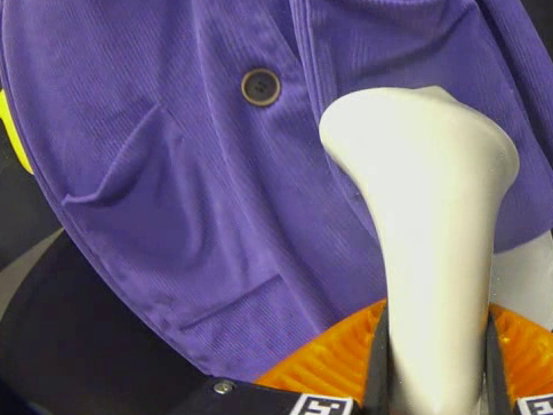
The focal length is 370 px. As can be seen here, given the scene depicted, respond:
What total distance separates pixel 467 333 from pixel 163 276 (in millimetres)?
199

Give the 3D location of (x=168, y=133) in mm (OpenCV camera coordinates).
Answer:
(-69, -47, 220)

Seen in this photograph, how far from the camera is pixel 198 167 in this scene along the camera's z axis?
0.227 metres

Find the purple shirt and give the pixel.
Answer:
[206, 95]

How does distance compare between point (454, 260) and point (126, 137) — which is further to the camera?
point (126, 137)

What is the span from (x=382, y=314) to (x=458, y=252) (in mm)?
39

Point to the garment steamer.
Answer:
(429, 232)

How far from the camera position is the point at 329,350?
11.3cm

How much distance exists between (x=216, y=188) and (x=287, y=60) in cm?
9.4

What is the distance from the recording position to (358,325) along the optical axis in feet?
0.415

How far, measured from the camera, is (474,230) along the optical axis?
0.112 m

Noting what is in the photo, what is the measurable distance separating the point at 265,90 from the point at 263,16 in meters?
0.046

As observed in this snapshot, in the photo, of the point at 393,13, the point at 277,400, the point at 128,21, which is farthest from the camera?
the point at 128,21

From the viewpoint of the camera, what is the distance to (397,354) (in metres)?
0.111

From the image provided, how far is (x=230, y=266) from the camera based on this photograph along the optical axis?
24.0cm

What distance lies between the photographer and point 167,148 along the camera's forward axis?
0.224 meters

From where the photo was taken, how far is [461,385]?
9.8 centimetres

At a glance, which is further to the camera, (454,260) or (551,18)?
(551,18)

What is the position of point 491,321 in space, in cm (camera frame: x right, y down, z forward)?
(6.8, 4.9, 10.9)
